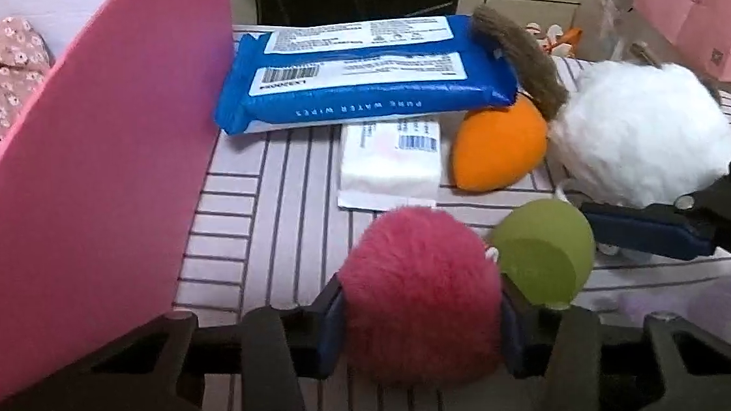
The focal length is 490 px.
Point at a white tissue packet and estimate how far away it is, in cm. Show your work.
Pixel: (392, 160)
Opposite edges: (339, 170), (444, 162)
Size in pixels = sqrt((444 - 339)^2 + (170 - 162)^2) = 105 px
Physical size: about 4.1 cm
Depth = focal length * physical size / size in pixels = 490 * 4.1 / 105 = 19.1 cm
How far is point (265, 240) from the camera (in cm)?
18.0
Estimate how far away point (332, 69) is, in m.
0.201
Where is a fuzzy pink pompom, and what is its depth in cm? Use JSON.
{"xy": [419, 294], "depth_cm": 13.2}
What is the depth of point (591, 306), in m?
0.180
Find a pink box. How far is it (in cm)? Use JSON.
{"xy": [85, 134], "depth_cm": 8.9}
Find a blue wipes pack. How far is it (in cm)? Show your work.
Pixel: (372, 72)
Opposite edges: (223, 84), (504, 56)
Size in pixels = sqrt((504 - 223)^2 + (84 - 56)^2) = 282 px
Physical size: about 12.2 cm
Depth = focal length * physical size / size in pixels = 490 * 12.2 / 282 = 21.2 cm
